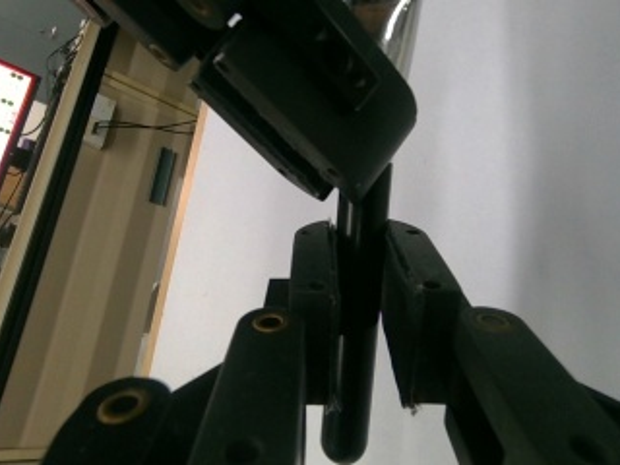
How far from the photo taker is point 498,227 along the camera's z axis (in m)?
0.15

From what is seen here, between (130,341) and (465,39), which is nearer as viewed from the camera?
(465,39)

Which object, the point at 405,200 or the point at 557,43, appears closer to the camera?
the point at 557,43

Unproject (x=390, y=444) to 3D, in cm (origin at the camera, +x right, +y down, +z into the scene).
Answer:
(3.2, 8.4, 16.5)

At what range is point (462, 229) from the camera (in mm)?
166

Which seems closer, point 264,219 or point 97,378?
point 264,219

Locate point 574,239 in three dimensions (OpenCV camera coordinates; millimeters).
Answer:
(83, 2, 131)

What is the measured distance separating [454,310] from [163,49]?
8.4 centimetres

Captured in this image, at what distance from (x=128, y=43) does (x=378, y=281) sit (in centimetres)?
170.2

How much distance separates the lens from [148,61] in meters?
1.54

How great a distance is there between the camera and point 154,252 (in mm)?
1478

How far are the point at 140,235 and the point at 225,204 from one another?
1.21 metres

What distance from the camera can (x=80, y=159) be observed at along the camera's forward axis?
134.8cm

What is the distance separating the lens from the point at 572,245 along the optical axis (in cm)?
13.1

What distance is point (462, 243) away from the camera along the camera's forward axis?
16.4cm

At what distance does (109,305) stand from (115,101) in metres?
0.69

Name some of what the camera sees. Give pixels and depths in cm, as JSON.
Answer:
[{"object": "thin black rod", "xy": [349, 386], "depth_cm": 9.1}]

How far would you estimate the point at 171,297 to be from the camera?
0.40 metres
